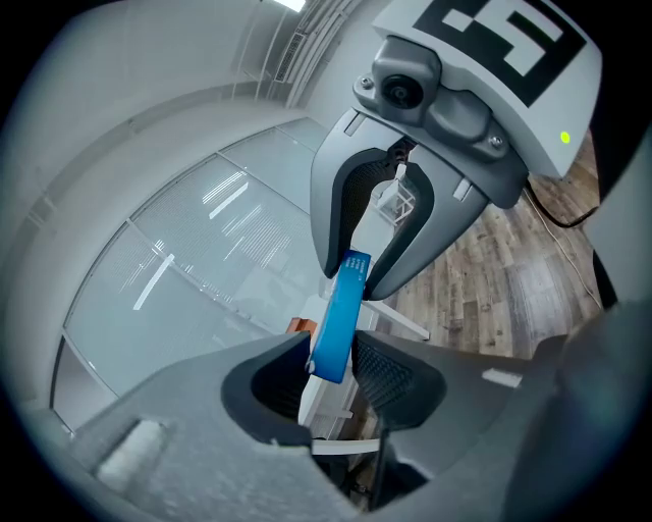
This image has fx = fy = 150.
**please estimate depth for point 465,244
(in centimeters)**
Approx. 104.0 cm.

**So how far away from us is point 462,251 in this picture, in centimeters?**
Approx. 103.9 cm.

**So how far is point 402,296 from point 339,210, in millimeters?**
Approx. 1532 mm.

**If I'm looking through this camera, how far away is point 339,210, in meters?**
Approx. 0.110 m.

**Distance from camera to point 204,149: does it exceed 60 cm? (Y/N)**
Y.

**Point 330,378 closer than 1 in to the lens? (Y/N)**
N.

